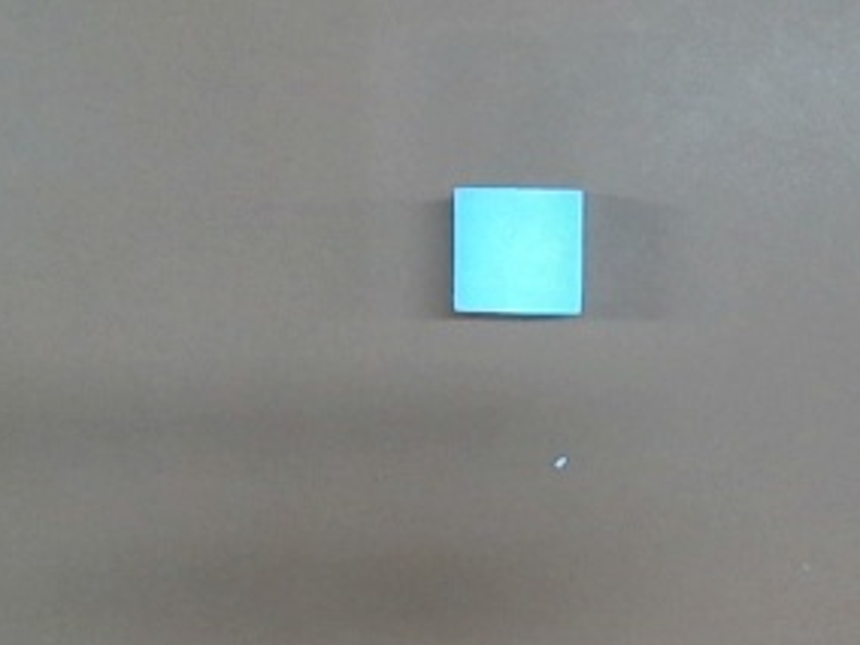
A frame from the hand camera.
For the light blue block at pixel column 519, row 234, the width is 6 centimetres.
